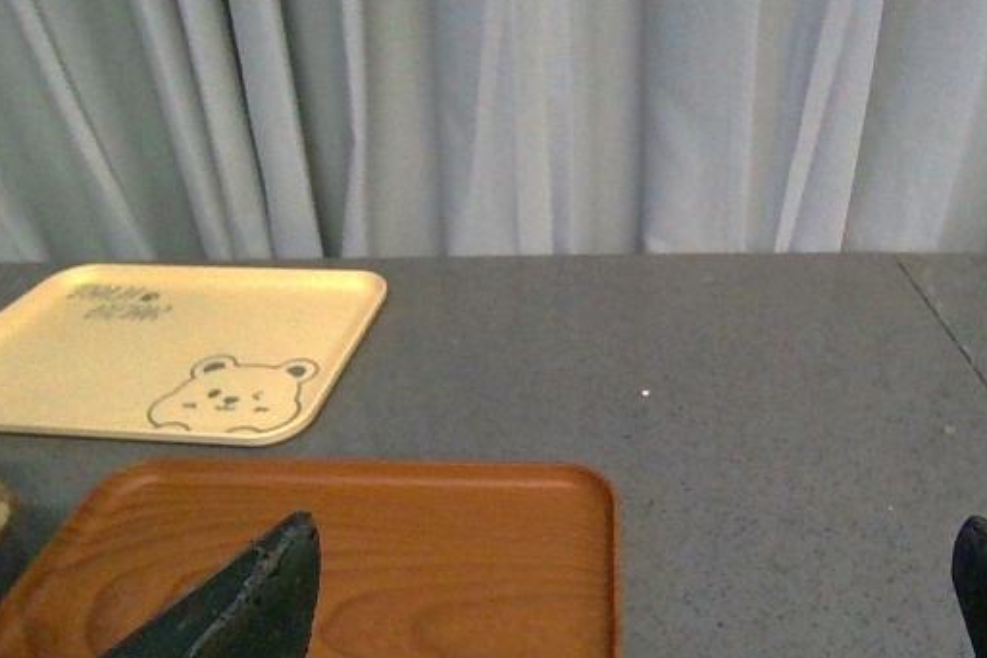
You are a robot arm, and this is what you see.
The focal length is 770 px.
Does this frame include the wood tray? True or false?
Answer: true
